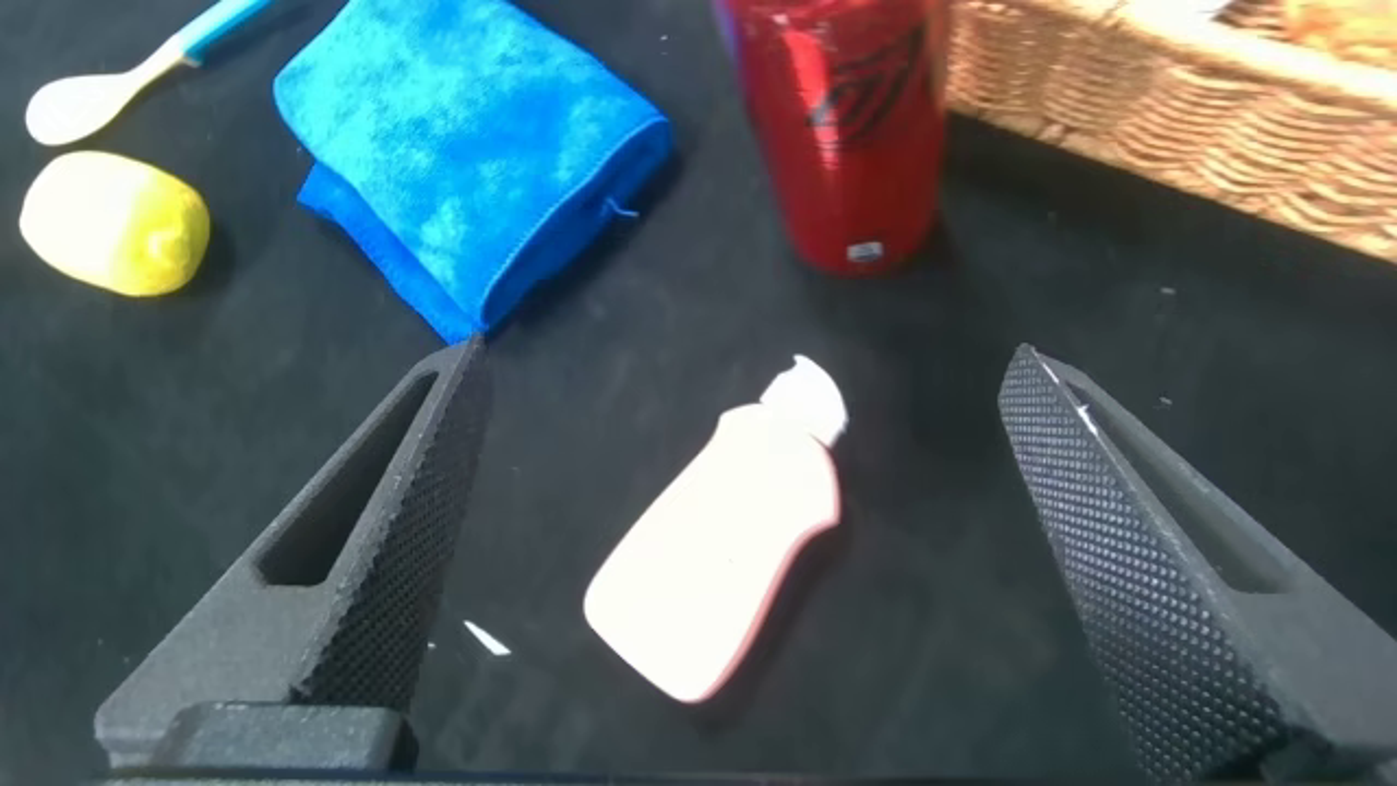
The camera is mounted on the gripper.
Edge to edge, how wide is the pink bottle at x=721, y=555?
4.7 cm or so.
how long the pink bottle at x=721, y=555 is?
Maybe 11.2 cm.
Please tell me the depth of the pink bottle at x=721, y=555 as seen from the camera.
It's 22.9 cm away.
